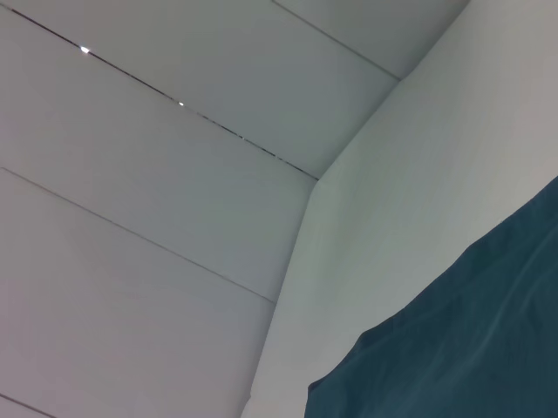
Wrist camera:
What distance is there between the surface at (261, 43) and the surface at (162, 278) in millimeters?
Best guess: 532 mm.
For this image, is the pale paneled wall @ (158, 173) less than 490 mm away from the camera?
No
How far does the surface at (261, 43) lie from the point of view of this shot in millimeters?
1117 mm or so.
